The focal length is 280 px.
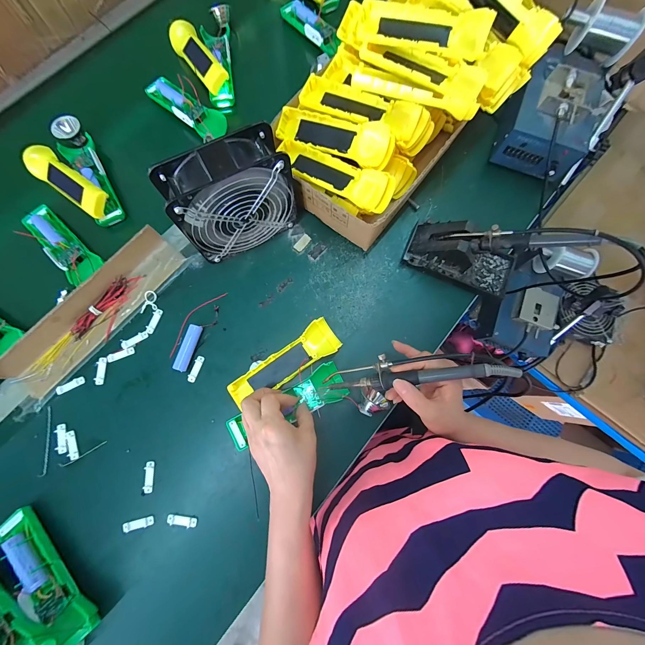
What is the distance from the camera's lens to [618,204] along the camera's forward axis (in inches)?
25.92

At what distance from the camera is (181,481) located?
0.381 m

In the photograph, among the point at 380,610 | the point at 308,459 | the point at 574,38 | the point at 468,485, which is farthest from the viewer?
the point at 574,38

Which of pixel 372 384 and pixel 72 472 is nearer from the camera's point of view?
pixel 372 384

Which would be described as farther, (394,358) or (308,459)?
(394,358)

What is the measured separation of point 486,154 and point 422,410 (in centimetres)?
46.5

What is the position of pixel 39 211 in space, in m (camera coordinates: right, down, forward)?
(-0.446, -0.175, 0.447)

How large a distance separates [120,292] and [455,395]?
0.472 meters

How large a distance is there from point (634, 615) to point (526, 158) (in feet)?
1.783

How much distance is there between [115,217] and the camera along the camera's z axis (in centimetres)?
45.4

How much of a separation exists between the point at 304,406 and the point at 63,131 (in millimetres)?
619

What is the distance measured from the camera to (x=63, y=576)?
1.099ft

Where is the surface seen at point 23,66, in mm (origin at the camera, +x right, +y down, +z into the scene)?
(-556, -475, 526)

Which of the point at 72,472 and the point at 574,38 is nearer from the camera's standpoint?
the point at 72,472

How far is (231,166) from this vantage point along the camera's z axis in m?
0.307

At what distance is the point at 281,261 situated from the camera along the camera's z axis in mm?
445

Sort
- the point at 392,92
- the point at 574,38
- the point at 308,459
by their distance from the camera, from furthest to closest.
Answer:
the point at 574,38
the point at 392,92
the point at 308,459

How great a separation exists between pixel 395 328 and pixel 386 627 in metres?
0.316

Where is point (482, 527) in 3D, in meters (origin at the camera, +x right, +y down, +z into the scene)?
(0.119, 0.152, 0.210)

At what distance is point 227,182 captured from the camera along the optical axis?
1.026 ft

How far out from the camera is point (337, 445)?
0.393 m

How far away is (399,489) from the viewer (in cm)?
25.9

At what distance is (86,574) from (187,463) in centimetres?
15.9
